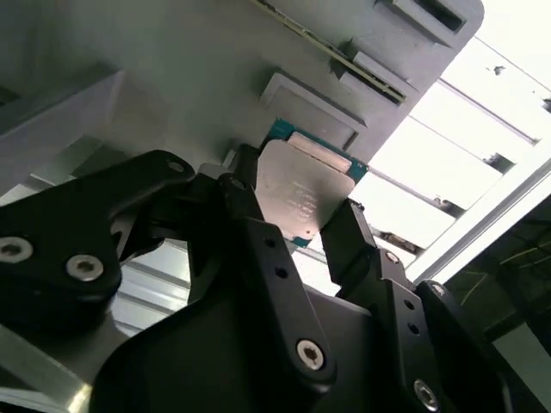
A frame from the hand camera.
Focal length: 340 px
Question: What distance is the cpu @ 301,194 from the camera at?
Answer: Approx. 0.15 meters

Question: Find the distance between point 427,219 and the camera.
Answer: Approx. 0.23 meters

Question: which is deeper point 100,293 or point 349,186
Answer: Point 349,186

Question: Does point 530,378 or point 308,266 sit farther from the camera?
Answer: Point 530,378

Question: Camera-to-point 414,216 range?
Answer: Approx. 0.23 meters

Question: How far is it from the cpu @ 301,194 over to point 530,378?
Answer: Approx. 1.76 meters

Question: Point 172,337 — depth?
Answer: Approx. 0.06 meters

